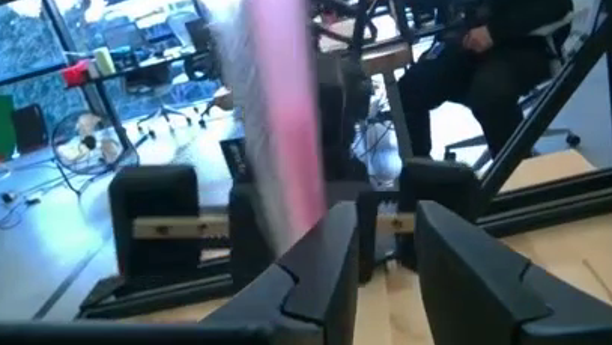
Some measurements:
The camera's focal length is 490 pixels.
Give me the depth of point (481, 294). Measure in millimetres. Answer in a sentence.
The distance from the camera to point (481, 294) is 68 millimetres.
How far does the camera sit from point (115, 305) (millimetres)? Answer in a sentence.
Along the camera's viewing axis, point (115, 305) is 709 millimetres out.
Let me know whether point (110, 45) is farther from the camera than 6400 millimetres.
Nope
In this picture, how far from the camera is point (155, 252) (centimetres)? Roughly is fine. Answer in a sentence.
In this image, the depth of point (155, 252) is roughly 27 centimetres.
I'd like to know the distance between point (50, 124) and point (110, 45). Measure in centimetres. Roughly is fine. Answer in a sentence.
Point (50, 124) and point (110, 45) sit about 93 centimetres from each other.
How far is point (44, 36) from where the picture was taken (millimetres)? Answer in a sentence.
Relative to the camera, point (44, 36) sits at a depth of 4506 millimetres.
